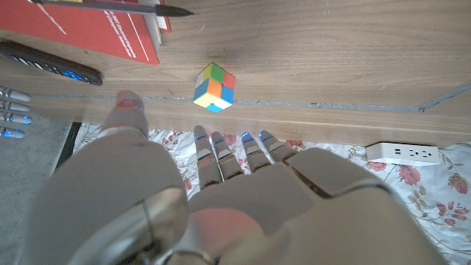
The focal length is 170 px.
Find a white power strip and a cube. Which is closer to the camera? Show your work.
White power strip: pixel (398, 154), depth ≈ 45.8 cm
Cube: pixel (213, 98), depth ≈ 25.7 cm
Depths: 25.7 < 45.8
Closer to the camera: cube
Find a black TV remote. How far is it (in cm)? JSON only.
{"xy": [74, 68], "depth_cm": 30.0}
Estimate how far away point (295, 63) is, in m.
0.233
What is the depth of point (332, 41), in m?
0.192
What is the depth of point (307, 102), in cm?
32.7
